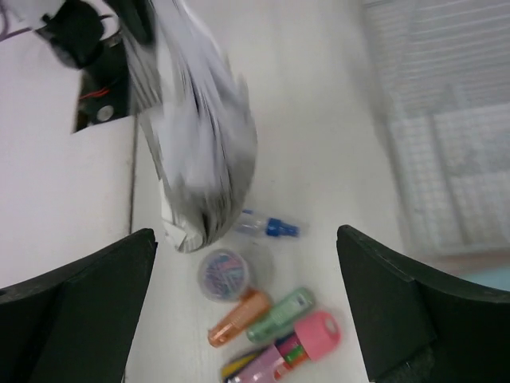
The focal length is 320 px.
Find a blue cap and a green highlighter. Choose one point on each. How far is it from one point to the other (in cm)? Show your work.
Blue cap: at (276, 227), depth ≈ 37.9 cm
Green highlighter: at (276, 323), depth ≈ 35.7 cm
Offset in the image plane ≈ 10.7 cm
Depth offset = 37.9 − 35.7 = 2.2 cm
Straight-line distance = √(offset in the image plane² + depth offset²) = √(10.7² + 2.2²) = 10.9 cm
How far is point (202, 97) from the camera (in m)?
0.17
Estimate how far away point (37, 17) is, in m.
0.43
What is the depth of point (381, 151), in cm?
40.2
